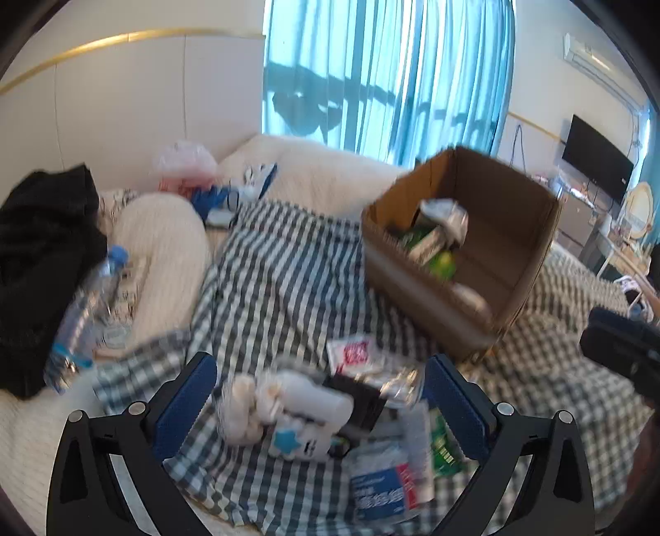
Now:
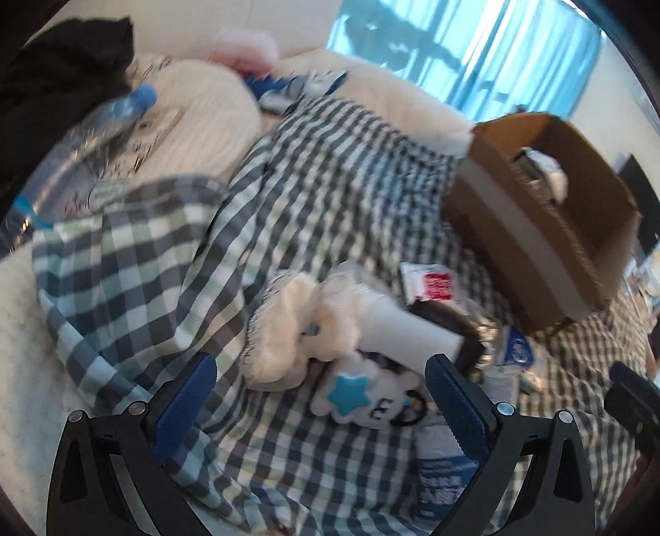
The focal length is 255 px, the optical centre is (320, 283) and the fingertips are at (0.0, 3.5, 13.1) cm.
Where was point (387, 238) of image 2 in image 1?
[313, 326]
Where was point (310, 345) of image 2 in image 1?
[256, 416]
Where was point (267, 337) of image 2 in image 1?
[228, 415]
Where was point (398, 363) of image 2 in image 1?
[315, 420]
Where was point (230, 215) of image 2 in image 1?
[194, 349]
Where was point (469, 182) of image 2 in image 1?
[372, 259]
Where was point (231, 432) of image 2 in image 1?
[223, 471]
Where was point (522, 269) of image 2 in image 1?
[429, 319]
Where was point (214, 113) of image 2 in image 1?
[171, 259]
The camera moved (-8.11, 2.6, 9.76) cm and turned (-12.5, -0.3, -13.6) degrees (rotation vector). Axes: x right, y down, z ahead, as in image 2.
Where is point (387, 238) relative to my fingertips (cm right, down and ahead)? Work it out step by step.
In image 1: (313, 326)
Lens distortion: small
With the camera's turn undone = (313, 326) rotated by (12.5, 0.3, 13.6) degrees = (311, 268)
Shift in x = 311 - 387 = -76 px
Pixels from centre = 311 - 320 = -9 px
Depth = (focal length * move right - pixels from centre * move ahead) / shift = (255 * (-8.11) - (-9) * 9.76) / (-76) = (-2068.05 - (-87.84)) / (-76) = -1980.21 / (-76) = 26.1 cm
Right of the camera ~ 7.2 cm
Down from the camera ~ -4.8 cm
Offset = (right, down, depth) - fingertips = (7.2, -4.8, 26.1) - (0.0, 3.5, 13.1) = (7.2, -8.3, 13.0) cm
Between the fingers? no
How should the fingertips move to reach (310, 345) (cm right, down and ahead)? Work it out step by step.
In image 1: (256, 416)
Lens distortion: too large to triangulate
Depth by eye ~ 14.8 cm
Right of the camera = (x - centre x) * depth / focal length = (310 - 320) * 14.8 / 255 = -0.6 cm
Down from the camera = (y - centre y) * depth / focal length = (345 - 283) * 14.8 / 255 = 3.6 cm
Offset = (right, down, depth) - fingertips = (-0.6, 3.6, 14.8) - (0.0, 3.5, 13.1) = (-0.6, 0.1, 1.7) cm
Between the fingers? no
